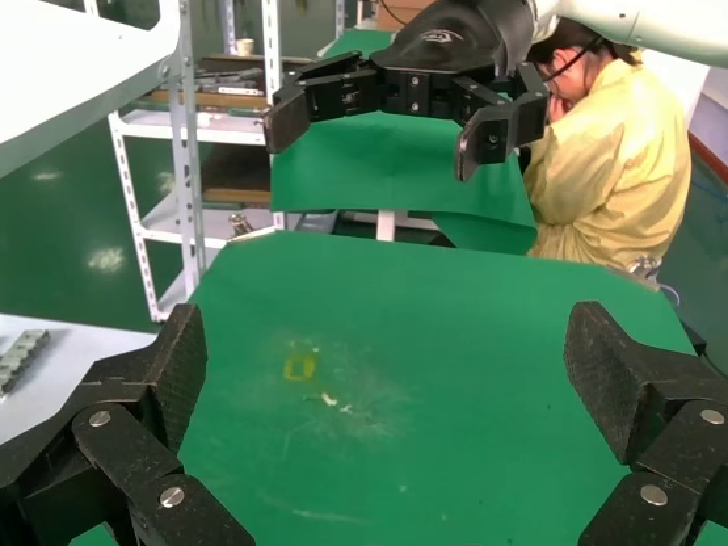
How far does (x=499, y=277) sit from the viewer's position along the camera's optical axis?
0.759 meters

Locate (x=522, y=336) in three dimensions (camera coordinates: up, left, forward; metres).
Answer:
(-0.073, -0.181, 0.661)

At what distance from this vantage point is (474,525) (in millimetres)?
455

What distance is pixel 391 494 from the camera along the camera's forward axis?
1.550 ft

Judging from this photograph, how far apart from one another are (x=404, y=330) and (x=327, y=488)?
229 mm

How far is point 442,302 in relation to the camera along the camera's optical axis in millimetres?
705

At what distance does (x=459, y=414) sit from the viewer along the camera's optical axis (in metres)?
0.553

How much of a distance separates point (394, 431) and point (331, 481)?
8.0 cm

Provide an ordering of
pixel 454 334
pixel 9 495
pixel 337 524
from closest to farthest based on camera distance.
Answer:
pixel 9 495
pixel 337 524
pixel 454 334

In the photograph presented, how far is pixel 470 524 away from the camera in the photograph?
1.491ft

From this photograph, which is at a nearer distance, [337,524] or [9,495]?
[9,495]

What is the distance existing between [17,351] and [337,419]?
17.26 inches

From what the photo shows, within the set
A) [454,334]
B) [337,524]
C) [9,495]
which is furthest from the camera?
[454,334]

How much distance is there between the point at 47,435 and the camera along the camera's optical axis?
0.330 feet

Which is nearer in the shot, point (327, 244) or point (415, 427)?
point (415, 427)

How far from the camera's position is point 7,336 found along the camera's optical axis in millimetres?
731

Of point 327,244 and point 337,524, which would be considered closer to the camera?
point 337,524

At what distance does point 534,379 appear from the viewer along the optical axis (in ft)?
1.972

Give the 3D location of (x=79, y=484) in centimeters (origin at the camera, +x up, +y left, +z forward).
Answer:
(-3.7, 5.0, 9.7)

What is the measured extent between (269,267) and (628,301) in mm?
460

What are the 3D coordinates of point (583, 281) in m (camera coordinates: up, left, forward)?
(-0.012, -0.289, 0.766)

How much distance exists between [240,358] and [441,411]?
211 mm

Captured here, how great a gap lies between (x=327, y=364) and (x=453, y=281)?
22.9 cm
